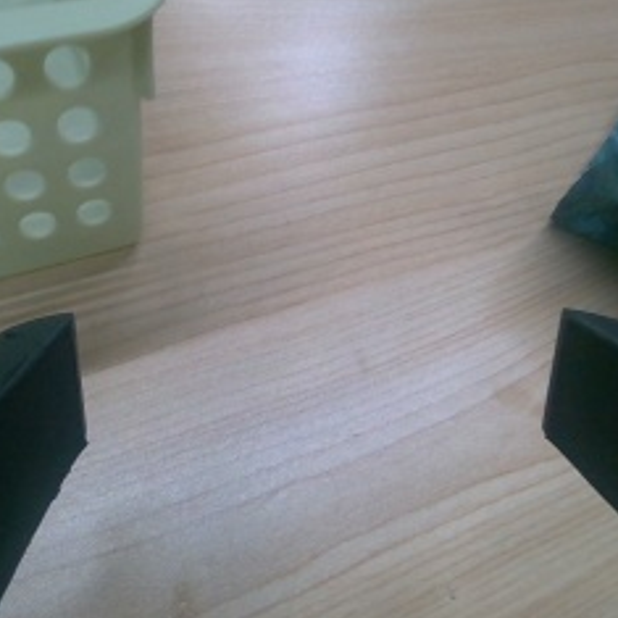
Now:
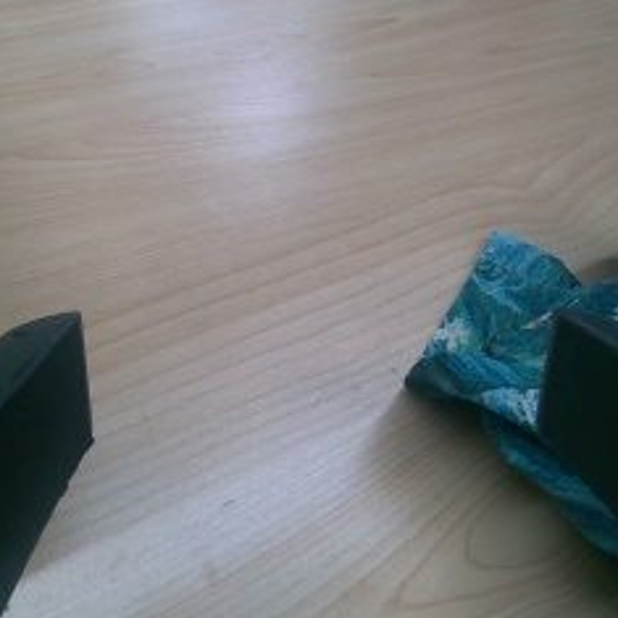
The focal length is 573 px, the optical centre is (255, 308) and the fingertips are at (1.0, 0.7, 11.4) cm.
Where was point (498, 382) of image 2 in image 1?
out of view
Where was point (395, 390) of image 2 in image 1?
[539, 226]
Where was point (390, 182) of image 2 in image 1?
[522, 47]
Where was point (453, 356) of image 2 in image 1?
out of view
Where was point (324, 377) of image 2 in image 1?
[463, 207]
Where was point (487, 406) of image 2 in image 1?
out of view
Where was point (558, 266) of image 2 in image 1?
out of view
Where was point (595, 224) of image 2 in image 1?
out of view
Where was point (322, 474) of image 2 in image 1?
[466, 290]
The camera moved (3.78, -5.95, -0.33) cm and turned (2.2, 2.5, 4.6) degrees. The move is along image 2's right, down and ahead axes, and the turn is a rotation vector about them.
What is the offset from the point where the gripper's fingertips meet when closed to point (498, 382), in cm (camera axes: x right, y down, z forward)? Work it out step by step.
In image 1: out of view, so can't triangulate
Estimated depth ≈ 15.8 cm
Right of the camera = (x − centre x) × depth ÷ focal length = (498 − 255) × 15.8 ÷ 573 = 6.7 cm
Down from the camera = (y − centre y) × depth ÷ focal length = (382 − 308) × 15.8 ÷ 573 = 2.0 cm
Offset = (right, down, depth) − fingertips = (6.7, 2.0, 15.8) − (1.0, 0.7, 11.4) = (5.7, 1.3, 4.4) cm
If I closed now, would that point be between the fingertips? no
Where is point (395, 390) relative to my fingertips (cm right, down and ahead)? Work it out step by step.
In image 1: (539, 226)
Lens distortion: small
Corrected for the turn = (539, 226) rotated by (-2.2, -2.5, -4.6) degrees = (501, 229)
Parallax in y = 229 − 390 = -161 px
Pixels from centre = 229 − 308 = -79 px
Depth = (focal length × move down − pixels from centre × move ahead) ÷ parallax = (573 × (-5.95) − (-79) × (-0.33)) ÷ (-161) = (-3409.35 − 26.07) ÷ (-161) = -3435.42 ÷ (-161) = 21.3 cm
Right of the camera = (x − centre x) × depth ÷ focal length = (395 − 255) × 21.3 ÷ 573 = 5.2 cm
Down from the camera = (y − centre y) × depth ÷ focal length = (390 − 308) × 21.3 ÷ 573 = 3.0 cm
Offset = (right, down, depth) − fingertips = (5.2, 3.0, 21.3) − (1.0, 0.7, 11.4) = (4.2, 2.3, 9.9) cm
If I closed now, would that point be between the fingertips? no
